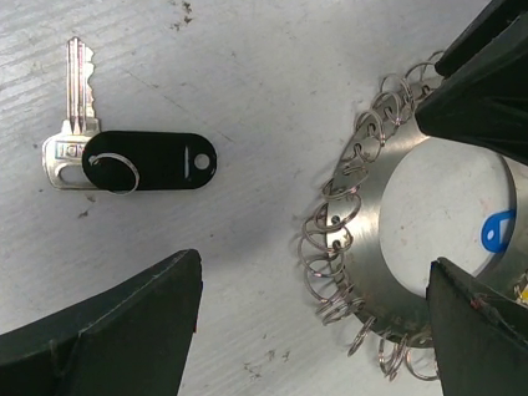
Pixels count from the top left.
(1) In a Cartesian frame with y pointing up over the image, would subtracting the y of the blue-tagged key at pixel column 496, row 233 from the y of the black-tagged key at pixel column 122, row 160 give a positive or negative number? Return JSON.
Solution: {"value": "positive"}
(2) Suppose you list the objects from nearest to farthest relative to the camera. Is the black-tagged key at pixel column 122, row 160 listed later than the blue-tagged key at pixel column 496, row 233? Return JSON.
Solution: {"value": "no"}
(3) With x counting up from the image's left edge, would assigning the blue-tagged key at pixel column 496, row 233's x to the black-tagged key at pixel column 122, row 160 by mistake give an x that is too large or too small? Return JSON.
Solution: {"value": "too large"}
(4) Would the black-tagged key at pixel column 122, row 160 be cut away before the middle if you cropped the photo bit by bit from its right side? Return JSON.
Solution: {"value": "no"}
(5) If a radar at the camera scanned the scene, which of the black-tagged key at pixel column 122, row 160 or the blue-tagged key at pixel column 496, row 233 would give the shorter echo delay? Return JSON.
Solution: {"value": "the black-tagged key"}
